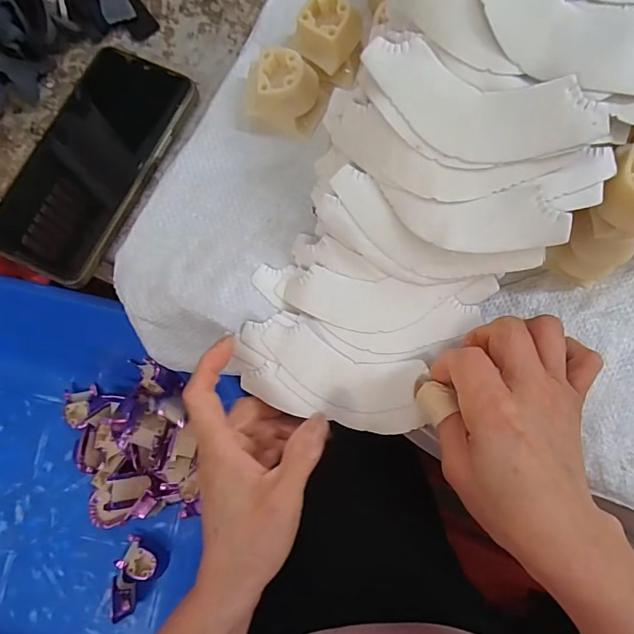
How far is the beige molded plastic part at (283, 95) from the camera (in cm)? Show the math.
Opposite edges: (284, 47), (284, 133)
Actual size ≈ 5.6 cm
Size in pixels = 133 - 47 = 86 px
Focal length ≈ 440 px
Depth = focal length * actual size / size in pixels = 440 * 5.6 / 86 = 28.7 cm
